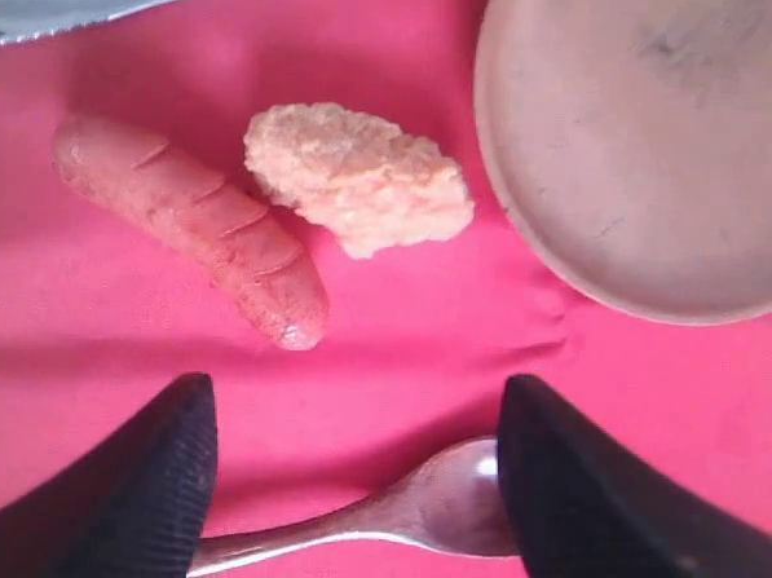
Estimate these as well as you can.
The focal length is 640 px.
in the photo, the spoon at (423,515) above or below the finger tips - below
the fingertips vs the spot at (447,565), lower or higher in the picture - higher
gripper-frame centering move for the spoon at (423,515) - right: 1 in, down: 3 in
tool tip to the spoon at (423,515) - 4 in
